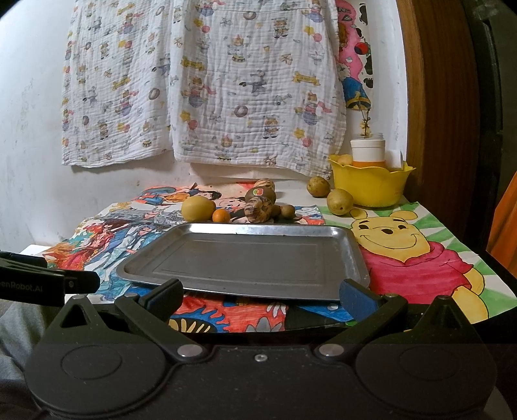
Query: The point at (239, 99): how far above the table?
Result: It's 250 mm up.
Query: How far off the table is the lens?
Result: The camera is at 170 mm.
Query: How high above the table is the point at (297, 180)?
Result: Its height is 25 mm.
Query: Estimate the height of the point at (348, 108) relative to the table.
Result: It's 236 mm up.
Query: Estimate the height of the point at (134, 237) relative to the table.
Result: It's 0 mm up.
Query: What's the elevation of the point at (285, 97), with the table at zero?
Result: It's 252 mm up.
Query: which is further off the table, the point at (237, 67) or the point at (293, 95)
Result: The point at (237, 67) is higher.
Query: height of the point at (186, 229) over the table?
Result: Its height is 0 mm.
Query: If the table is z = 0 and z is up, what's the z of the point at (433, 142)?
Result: It's 172 mm up.
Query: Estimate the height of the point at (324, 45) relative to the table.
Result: Its height is 402 mm.
